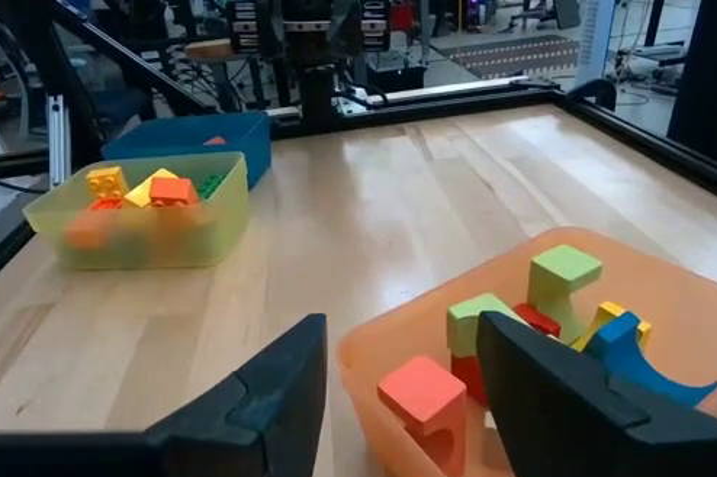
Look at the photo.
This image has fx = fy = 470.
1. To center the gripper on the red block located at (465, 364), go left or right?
right
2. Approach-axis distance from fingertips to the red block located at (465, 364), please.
12.9 cm
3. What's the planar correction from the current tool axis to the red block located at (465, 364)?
right: 5.0 cm / down: 9.0 cm
